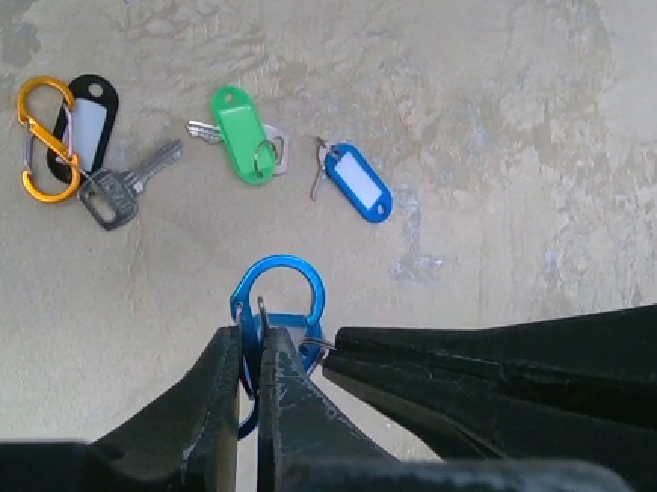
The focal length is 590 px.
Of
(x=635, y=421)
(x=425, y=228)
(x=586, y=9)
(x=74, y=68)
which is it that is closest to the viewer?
(x=635, y=421)

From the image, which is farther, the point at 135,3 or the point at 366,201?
the point at 366,201

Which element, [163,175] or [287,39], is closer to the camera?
[163,175]

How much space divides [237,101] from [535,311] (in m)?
0.230

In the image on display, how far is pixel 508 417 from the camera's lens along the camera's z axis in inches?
4.18

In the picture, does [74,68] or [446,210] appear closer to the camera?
[74,68]

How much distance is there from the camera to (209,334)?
264mm

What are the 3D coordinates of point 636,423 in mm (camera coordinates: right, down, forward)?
(49, 28, 97)

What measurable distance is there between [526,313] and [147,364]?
0.239m

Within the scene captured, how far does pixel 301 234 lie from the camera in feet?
0.964

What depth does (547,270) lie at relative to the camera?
39.0 cm

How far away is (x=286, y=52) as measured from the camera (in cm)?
29.7

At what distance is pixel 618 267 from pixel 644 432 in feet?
1.236

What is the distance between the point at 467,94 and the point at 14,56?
9.94 inches

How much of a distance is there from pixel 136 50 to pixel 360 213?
0.447 feet

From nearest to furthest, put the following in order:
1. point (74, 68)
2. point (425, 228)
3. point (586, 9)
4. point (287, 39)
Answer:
point (74, 68) → point (287, 39) → point (425, 228) → point (586, 9)

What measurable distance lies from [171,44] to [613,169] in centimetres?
33.0

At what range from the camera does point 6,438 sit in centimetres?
21.7

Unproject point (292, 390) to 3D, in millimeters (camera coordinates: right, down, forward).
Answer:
(-6, 24, 100)

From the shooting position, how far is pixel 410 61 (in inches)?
13.44

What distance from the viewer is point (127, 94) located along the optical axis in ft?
0.827

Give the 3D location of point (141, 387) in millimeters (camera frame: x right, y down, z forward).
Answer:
(-80, 60, 246)

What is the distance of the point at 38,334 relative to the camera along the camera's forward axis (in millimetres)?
226
